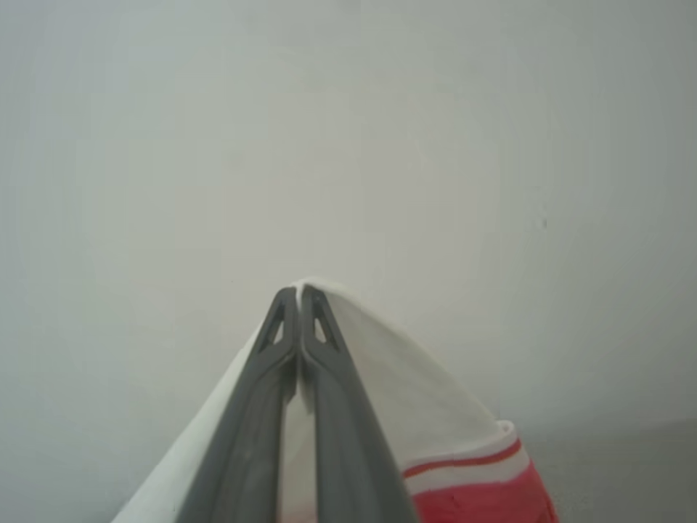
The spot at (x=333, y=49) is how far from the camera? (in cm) Roughly 40.0 cm.
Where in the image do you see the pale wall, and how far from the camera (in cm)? (x=314, y=131), 43.0 cm
